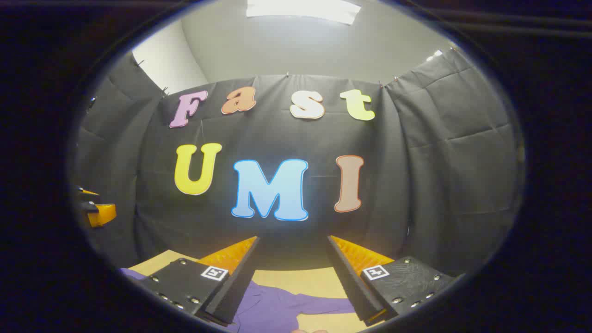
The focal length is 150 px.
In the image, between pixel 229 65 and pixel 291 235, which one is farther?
pixel 229 65

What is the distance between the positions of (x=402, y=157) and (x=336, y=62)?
1641mm

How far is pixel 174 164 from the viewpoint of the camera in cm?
66.0

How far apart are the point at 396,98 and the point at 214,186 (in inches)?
52.84

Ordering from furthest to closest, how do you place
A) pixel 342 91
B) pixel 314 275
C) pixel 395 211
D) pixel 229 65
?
pixel 229 65 > pixel 342 91 > pixel 395 211 > pixel 314 275

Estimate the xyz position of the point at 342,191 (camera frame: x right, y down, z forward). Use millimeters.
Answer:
(231, 120, 716)

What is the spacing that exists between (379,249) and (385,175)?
1.602 ft

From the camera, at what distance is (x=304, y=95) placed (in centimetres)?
84.7

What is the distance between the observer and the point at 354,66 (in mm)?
1416

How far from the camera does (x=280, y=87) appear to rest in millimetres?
857

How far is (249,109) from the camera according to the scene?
2.592ft

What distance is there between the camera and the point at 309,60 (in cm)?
141.0

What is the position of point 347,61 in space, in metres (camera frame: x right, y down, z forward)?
(0.662, -1.593, 1.357)

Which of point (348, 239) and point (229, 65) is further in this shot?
point (229, 65)

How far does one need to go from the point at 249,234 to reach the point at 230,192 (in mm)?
247

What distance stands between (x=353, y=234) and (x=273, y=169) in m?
0.575

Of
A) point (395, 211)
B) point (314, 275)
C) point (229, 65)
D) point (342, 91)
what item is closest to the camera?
point (314, 275)

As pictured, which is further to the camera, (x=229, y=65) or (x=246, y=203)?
(x=229, y=65)

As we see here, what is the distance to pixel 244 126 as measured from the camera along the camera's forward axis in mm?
757

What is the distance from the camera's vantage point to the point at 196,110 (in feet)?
2.489

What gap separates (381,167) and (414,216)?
0.377m

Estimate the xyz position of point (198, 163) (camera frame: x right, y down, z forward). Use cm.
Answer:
(-53.0, -3.8, 68.6)

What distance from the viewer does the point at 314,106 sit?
0.818 metres
